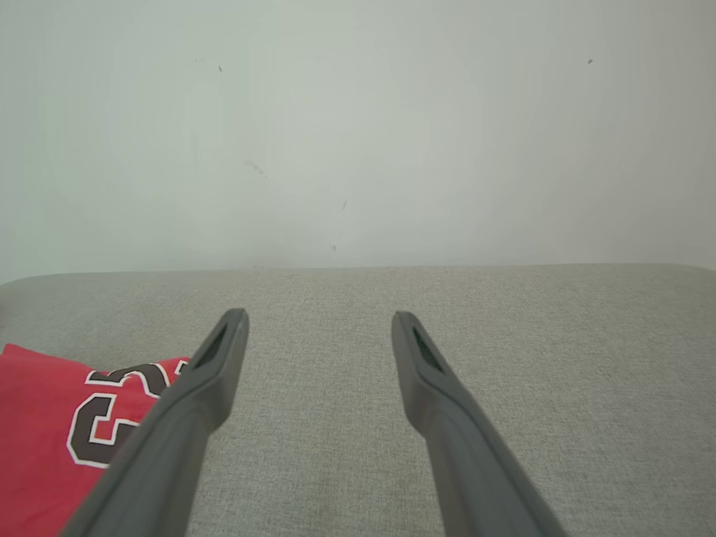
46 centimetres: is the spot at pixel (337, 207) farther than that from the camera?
Yes.
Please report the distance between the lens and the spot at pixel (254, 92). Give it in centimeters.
59.0
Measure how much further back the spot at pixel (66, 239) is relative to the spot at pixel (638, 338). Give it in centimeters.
44.2
